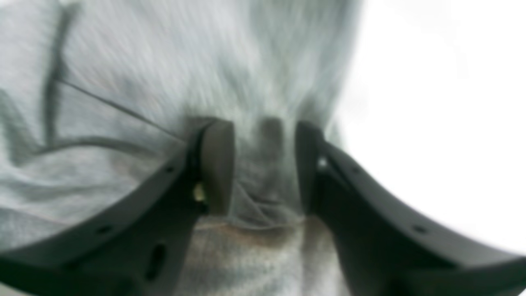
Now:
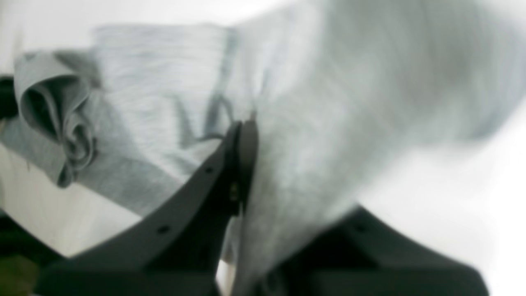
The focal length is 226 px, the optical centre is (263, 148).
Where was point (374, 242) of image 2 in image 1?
on the gripper
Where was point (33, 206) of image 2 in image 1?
out of view
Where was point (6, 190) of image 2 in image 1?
out of view
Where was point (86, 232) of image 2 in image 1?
out of view
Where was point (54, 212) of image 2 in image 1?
out of view
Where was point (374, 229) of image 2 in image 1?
on the gripper
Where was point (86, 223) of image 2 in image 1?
out of view
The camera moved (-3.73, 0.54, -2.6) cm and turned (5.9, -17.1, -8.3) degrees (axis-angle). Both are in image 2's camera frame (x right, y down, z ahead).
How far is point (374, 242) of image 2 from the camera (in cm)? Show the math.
In image 1: it moves with the camera, so can't triangulate
Depth by eye ≈ 5.4 cm
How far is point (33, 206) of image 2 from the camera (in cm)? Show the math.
In image 1: out of view, so can't triangulate
Depth by eye ≈ 30.6 cm
